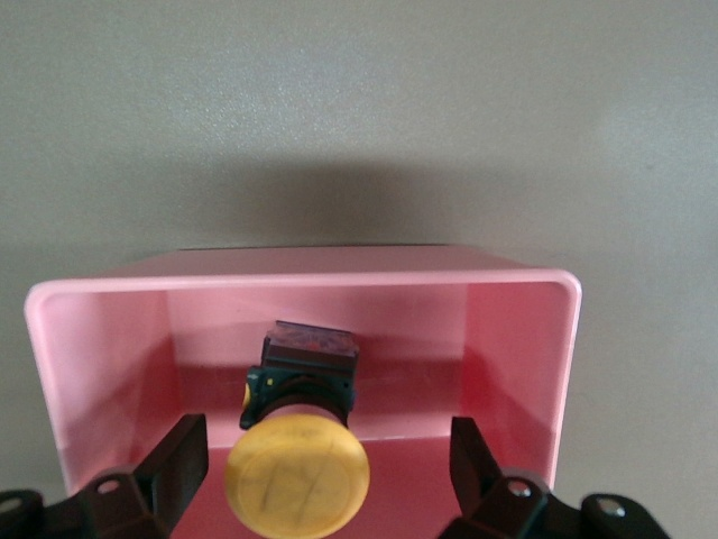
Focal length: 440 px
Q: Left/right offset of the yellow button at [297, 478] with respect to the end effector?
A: 0.6 cm left
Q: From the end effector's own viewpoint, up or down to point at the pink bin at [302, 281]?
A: Up
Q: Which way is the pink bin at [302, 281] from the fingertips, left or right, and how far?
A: 0.5 cm left
